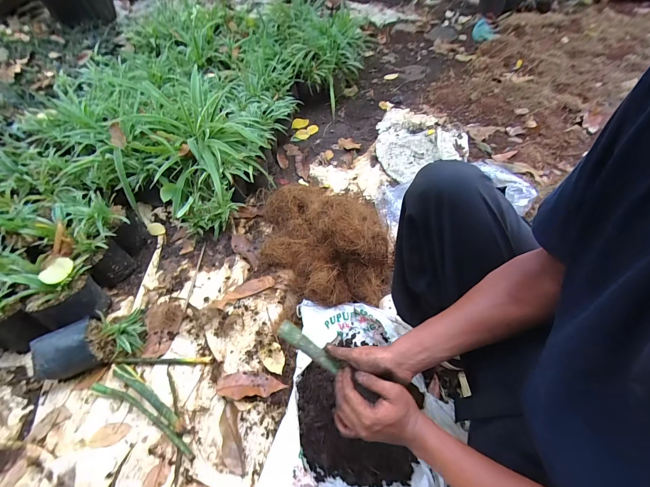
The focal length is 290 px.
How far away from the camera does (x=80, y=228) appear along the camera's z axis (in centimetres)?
81.6

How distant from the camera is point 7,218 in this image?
839 mm

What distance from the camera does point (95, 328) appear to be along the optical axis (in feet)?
2.39

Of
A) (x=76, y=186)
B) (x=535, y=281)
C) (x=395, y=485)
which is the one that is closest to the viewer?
(x=535, y=281)

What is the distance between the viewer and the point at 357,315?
0.76 m

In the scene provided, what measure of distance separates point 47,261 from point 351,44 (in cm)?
159.2

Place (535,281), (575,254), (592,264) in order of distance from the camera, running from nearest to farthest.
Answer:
(592,264)
(575,254)
(535,281)

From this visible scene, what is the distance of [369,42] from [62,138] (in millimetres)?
1622

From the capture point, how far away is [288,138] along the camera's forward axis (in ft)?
4.33

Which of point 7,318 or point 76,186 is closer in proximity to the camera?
point 7,318

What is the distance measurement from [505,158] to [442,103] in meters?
0.48

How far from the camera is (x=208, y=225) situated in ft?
3.16

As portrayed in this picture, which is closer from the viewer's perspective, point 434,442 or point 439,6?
point 434,442

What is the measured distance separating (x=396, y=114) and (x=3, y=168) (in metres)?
1.45

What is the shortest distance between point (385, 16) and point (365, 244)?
2.22 metres

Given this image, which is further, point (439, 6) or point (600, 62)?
point (439, 6)

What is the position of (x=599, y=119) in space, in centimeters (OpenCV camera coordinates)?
(108.9, -49.4, 116.1)

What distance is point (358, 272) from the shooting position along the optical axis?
750mm

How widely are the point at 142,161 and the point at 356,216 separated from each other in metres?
0.74

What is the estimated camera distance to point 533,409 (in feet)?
1.15

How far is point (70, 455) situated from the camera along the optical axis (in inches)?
23.62

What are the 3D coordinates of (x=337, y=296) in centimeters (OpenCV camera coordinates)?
(3.0, 13.1, 71.9)

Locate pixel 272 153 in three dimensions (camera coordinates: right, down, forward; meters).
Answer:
(-0.209, -0.357, 1.161)
